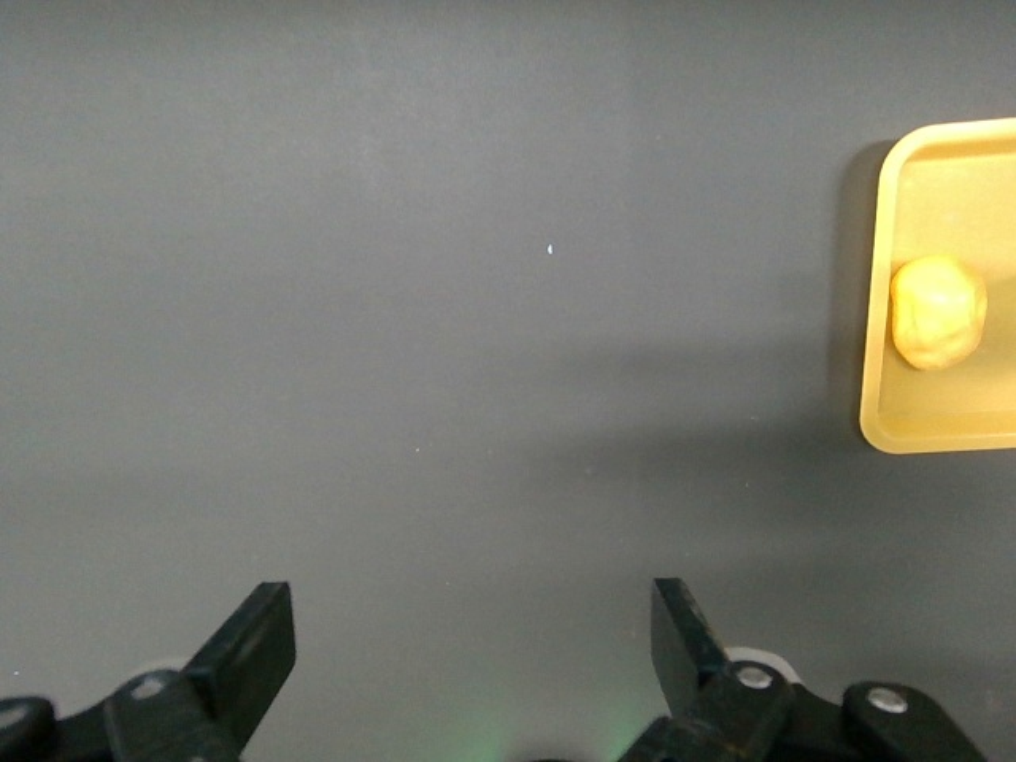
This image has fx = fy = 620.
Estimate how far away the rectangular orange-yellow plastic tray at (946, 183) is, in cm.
49.9
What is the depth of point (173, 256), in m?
0.535
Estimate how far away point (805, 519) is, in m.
0.573
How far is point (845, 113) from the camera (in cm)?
47.9
